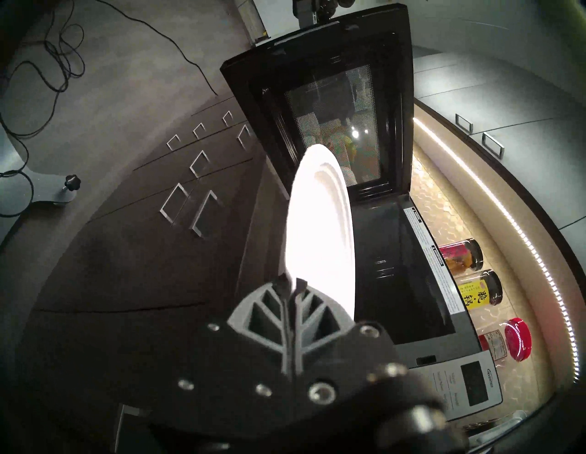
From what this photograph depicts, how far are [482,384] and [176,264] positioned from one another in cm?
48.6

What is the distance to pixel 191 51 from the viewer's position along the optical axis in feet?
5.956

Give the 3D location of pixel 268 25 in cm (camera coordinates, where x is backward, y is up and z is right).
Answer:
(-406.3, 406.9, -44.3)

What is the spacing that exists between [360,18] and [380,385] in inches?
15.89

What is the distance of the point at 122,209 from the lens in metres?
0.631

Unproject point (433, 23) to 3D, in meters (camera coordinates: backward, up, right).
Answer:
(-1.668, 1.920, 1.385)

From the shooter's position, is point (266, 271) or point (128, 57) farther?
point (128, 57)

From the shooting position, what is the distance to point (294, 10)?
1.002 ft

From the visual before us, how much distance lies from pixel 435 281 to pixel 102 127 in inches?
55.46

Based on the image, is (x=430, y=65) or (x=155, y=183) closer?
(x=155, y=183)

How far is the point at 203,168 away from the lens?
60.3cm

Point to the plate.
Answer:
[321,228]

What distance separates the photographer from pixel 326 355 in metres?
0.063

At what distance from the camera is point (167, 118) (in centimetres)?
139.3

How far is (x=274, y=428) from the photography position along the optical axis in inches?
1.64

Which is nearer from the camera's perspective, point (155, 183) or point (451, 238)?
point (155, 183)

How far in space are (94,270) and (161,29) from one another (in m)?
1.998

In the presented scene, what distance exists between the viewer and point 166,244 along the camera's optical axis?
1.277 ft
